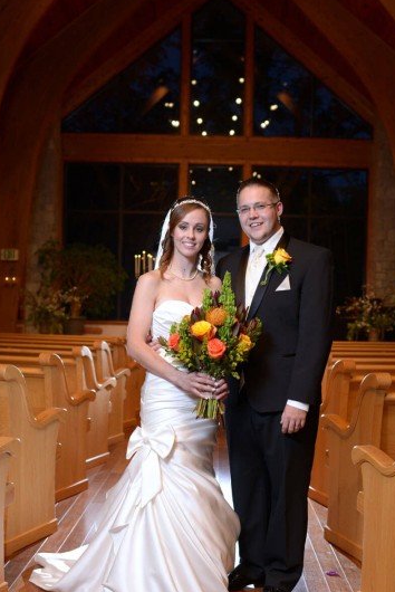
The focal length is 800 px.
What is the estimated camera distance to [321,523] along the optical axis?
15.0ft

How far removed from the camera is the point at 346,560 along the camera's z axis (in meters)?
3.91

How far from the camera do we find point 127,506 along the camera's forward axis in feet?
10.1

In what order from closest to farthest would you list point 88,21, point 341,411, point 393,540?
point 393,540
point 341,411
point 88,21

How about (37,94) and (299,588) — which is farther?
(37,94)

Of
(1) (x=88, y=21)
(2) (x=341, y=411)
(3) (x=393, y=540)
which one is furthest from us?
(1) (x=88, y=21)

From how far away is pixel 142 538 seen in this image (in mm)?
3004

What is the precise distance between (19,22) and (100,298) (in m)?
5.03

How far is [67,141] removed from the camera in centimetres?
1480

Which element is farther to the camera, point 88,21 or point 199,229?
point 88,21

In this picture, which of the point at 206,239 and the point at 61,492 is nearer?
the point at 206,239

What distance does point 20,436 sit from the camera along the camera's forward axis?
4.00m

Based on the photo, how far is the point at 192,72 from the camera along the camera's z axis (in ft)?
49.3

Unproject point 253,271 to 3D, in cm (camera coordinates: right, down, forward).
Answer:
(23, -10, 332)

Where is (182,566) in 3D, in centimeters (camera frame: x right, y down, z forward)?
(-6, 101, 296)

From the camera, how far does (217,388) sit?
10.1 ft

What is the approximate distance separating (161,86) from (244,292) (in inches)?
485

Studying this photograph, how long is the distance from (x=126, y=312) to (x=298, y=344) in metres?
11.5

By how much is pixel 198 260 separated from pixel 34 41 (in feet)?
34.4

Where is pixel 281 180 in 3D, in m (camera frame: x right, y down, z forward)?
(1.54, -2.11, 14.72)

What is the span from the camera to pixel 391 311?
12856 millimetres

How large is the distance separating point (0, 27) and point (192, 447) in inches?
328

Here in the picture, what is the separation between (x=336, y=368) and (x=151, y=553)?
6.56 feet
